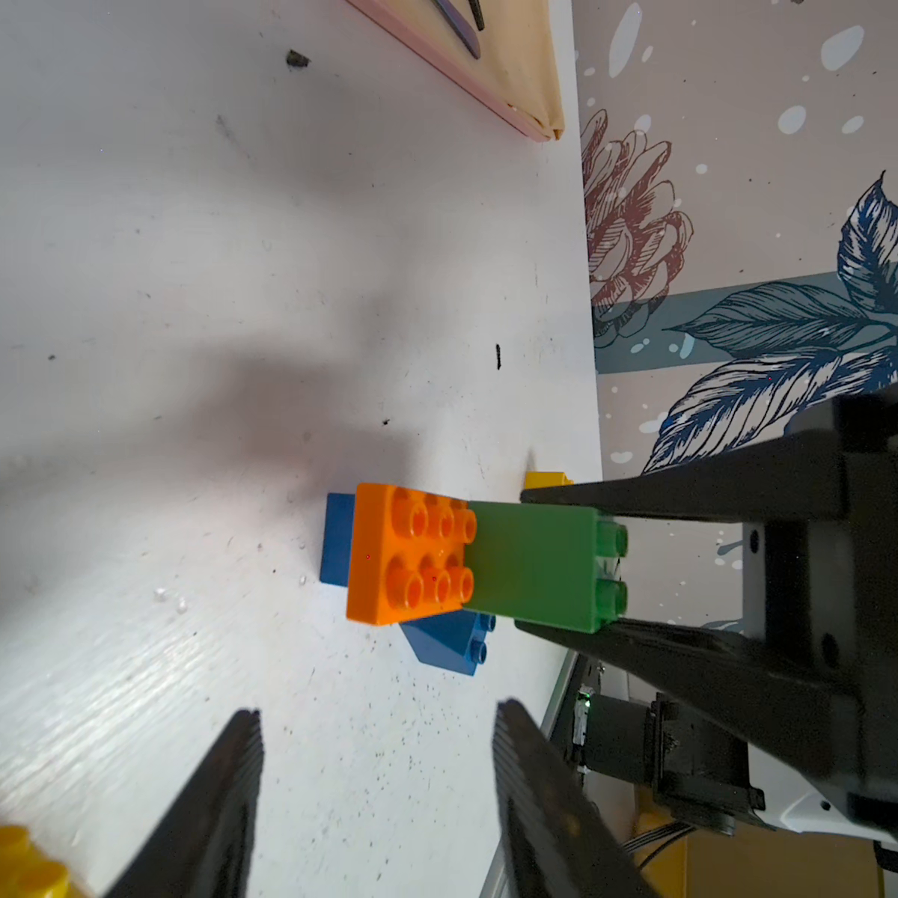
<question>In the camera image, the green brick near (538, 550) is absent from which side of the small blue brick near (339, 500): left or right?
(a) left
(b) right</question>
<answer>a</answer>
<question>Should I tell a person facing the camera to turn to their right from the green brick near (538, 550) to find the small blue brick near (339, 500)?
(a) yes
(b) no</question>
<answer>a</answer>
